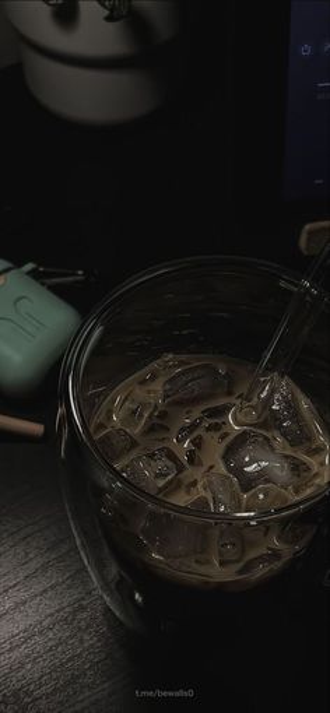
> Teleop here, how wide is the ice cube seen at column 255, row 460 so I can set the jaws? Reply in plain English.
A grasp on the ice cube seen at column 255, row 460 requires a jaw opening of about 0.022 m.
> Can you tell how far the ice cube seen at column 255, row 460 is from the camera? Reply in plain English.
The camera's distance to the ice cube seen at column 255, row 460 comes out to 0.510 m.
